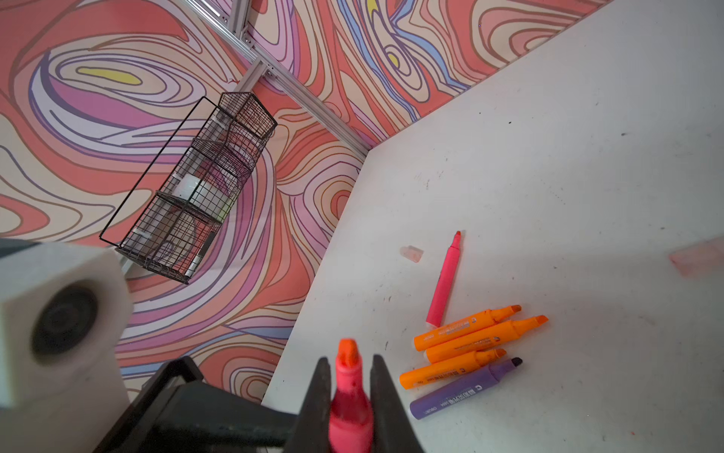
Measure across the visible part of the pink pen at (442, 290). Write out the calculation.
Actual size ≈ 12.1 cm
Edge pixels: (432, 328), (459, 231)
Apparent size = √((459 − 432)² + (328 − 231)²) = 101 px
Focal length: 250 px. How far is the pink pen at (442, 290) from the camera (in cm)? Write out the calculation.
Depth = focal length × actual size ÷ apparent size = 250 × 12.1 ÷ 101 = 30.0 cm
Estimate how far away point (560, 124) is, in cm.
29.9
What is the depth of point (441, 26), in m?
0.47
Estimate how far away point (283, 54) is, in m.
0.67
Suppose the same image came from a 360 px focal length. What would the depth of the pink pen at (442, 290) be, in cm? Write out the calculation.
Depth = focal length × actual size ÷ apparent size = 360 × 12.1 ÷ 101 = 43.1 cm
